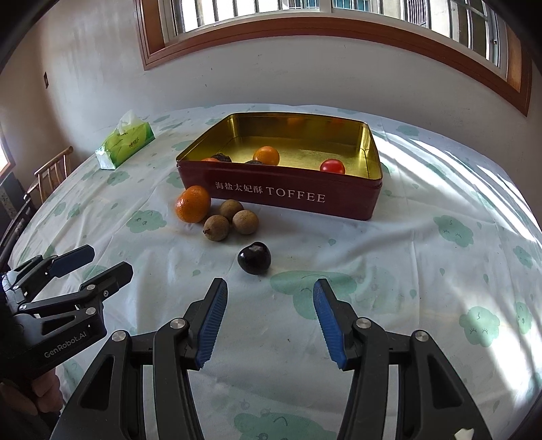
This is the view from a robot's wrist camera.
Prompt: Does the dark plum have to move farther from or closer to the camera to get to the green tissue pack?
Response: Farther

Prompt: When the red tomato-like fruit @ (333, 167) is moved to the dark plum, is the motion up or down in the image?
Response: Down

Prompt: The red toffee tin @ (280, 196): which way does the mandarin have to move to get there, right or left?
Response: Right

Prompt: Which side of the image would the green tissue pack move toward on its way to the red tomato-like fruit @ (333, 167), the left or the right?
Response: Right

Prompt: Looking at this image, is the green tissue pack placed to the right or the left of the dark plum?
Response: Left

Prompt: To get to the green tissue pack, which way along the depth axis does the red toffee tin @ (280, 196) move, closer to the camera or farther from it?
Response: Farther

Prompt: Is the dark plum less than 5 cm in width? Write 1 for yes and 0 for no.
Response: 1

